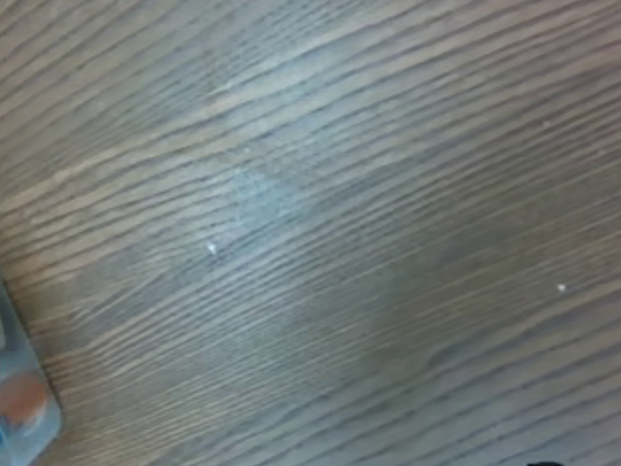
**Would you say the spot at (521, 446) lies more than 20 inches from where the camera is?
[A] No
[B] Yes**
A

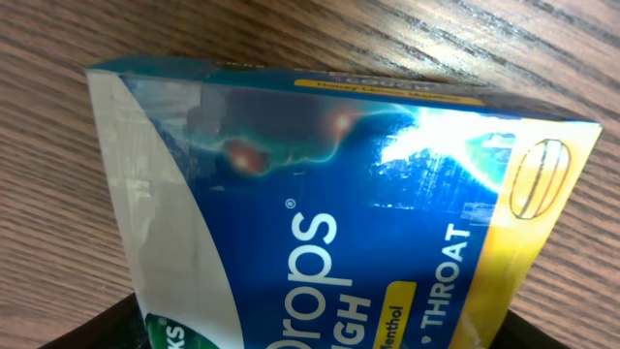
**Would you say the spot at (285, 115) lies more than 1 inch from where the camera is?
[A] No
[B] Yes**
B

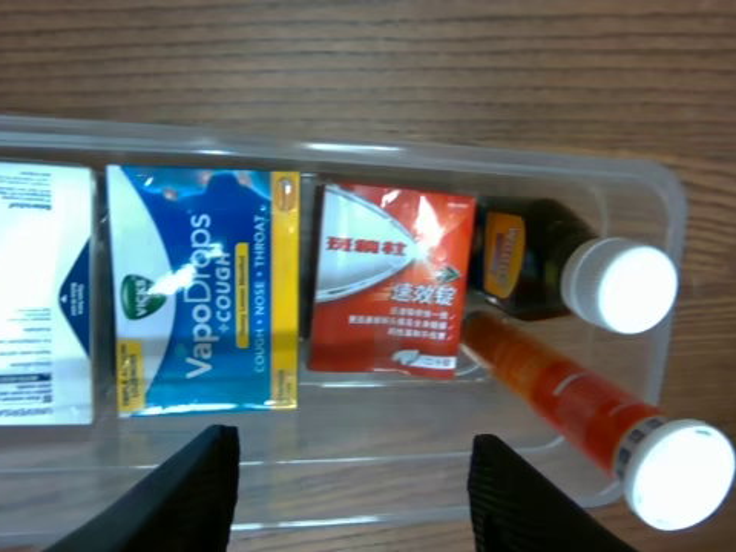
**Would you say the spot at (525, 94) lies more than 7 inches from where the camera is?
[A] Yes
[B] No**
A

